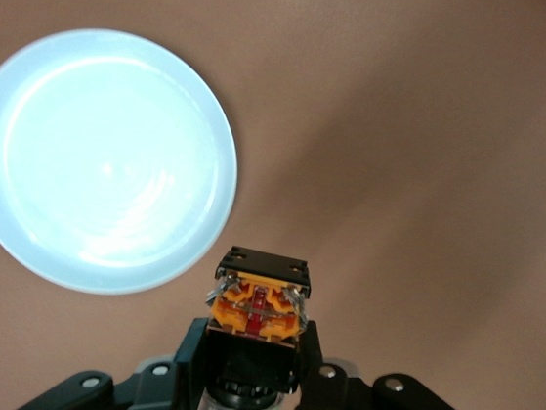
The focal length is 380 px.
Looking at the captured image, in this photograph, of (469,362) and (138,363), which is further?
(469,362)

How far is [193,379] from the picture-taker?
128mm

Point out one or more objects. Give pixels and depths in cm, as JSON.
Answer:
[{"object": "blue plate", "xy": [101, 159], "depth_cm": 28.2}, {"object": "orange switch", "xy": [258, 298], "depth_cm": 13.7}]

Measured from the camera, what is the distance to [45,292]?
0.967 ft

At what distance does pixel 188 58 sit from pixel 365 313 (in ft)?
0.83

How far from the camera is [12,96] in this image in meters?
0.26

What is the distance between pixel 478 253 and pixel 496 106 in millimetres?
128

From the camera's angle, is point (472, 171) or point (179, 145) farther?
point (472, 171)

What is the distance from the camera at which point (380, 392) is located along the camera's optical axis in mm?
106

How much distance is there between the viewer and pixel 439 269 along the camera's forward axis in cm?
33.0

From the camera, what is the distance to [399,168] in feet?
1.03

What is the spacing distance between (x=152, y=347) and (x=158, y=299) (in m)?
0.04

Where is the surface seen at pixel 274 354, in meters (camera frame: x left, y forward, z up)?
(-0.001, 0.128, -0.051)

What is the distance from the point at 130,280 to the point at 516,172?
33.5cm

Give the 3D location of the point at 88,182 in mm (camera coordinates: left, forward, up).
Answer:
(137, 282, 17)

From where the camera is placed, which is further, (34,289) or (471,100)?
(471,100)

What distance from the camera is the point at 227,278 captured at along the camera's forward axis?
0.471ft

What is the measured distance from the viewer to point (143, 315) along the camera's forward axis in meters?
0.31
